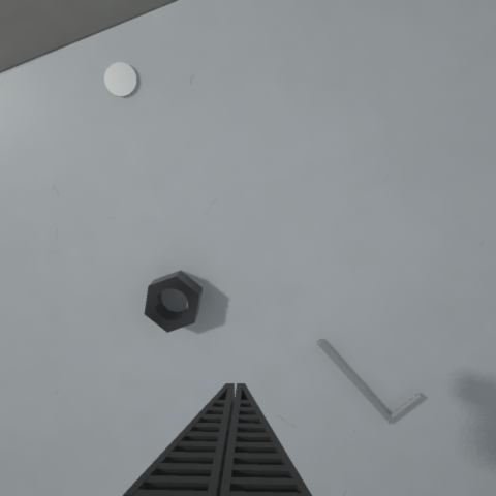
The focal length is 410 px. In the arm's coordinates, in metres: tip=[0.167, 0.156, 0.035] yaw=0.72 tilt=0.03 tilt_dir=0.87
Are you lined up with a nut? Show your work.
Nut: pixel (165, 314)
Where the gripper would land: (243, 300)
Error right in the image ≈ -0.050 m
Error up in the image ≈ -0.005 m
Image right, in the arm's axes = (cos(yaw), sin(yaw)) = (cos(0.72), sin(0.72)) = (0.752, 0.659)
Image up, in the arm's axes = (-sin(yaw), cos(yaw)) = (-0.659, 0.752)
Move = error right × image right + error up × image up = -0.050 × (0.752, 0.659) + (-0.005) × (-0.659, 0.752) = (-0.034, -0.037) m
Target = tip + move = (0.167, 0.156) + (-0.034, -0.037) = (0.133, 0.119) m
Distance to move = √((-0.034)² + (-0.037)²) = 0.050 m
Lined up (within 0.02 m)? 0.050 ≥ 0.02, so no
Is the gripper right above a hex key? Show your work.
Hex key: pixel (365, 390)
Where the gripper would land: (243, 300)
Error right in the image ≈ 0.081 m
Error up in the image ≈ -0.061 m
Image right, in the arm's axes = (cos(yaw), sin(yaw)) = (cos(0.72), sin(0.72)) = (0.752, 0.659)
Image up, in the arm's axes = (-sin(yaw), cos(yaw)) = (-0.659, 0.752)
Move = error right × image right + error up × image up = 0.081 × (0.752, 0.659) + (-0.061) × (-0.659, 0.752) = (0.101, 0.008) m
Target = tip + move = (0.167, 0.156) + (0.101, 0.008) = (0.268, 0.164) m
Distance to move = √(0.101² + 0.008²) = 0.101 m
Lined up (within 0.02 m)? 0.101 ≥ 0.02, so no
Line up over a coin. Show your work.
Coin: pixel (121, 79)
Where the gripper would land: (243, 300)
Error right in the image ≈ -0.072 m
Error up in the image ≈ 0.139 m
Image right, in the arm's axes = (cos(yaw), sin(yaw)) = (cos(0.72), sin(0.72)) = (0.752, 0.659)
Image up, in the arm's axes = (-sin(yaw), cos(yaw)) = (-0.659, 0.752)
Move = error right × image right + error up × image up = -0.072 × (0.752, 0.659) + 0.139 × (-0.659, 0.752) = (-0.146, 0.057) m
Target = tip + move = (0.167, 0.156) + (-0.146, 0.057) = (0.021, 0.213) m
Distance to move = √((-0.146)² + 0.057²) = 0.157 m
Lined up before moving (within 0.02 m)? 0.157 ≥ 0.02, so no
